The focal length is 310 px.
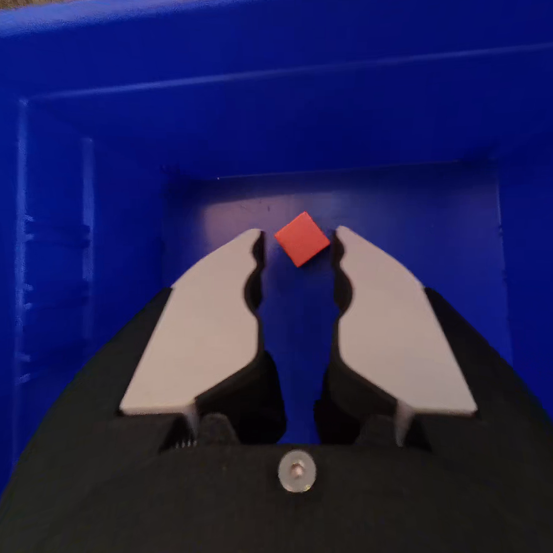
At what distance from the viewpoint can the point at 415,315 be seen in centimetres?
8.1

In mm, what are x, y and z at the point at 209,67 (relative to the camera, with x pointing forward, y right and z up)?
(95, -20, 66)

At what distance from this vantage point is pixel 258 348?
75 millimetres

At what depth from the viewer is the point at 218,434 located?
5.9cm

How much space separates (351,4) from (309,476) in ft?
0.340

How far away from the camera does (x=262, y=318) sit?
17.4cm

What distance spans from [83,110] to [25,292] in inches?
2.66

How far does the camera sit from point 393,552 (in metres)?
0.042

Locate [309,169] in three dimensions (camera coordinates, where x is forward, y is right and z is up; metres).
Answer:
(0.166, 0.019, 0.060)

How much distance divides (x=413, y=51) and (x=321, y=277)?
0.107m

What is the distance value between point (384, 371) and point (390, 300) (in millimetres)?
24

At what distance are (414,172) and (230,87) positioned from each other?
10.6 cm

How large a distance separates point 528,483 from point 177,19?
125mm

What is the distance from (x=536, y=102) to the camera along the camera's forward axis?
0.105 metres

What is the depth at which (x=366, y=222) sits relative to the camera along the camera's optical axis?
0.163 metres

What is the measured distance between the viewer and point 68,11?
0.080 m

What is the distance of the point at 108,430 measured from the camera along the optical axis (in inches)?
2.46

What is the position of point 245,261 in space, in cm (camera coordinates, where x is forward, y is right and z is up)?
(10.4, -0.9, 0.5)
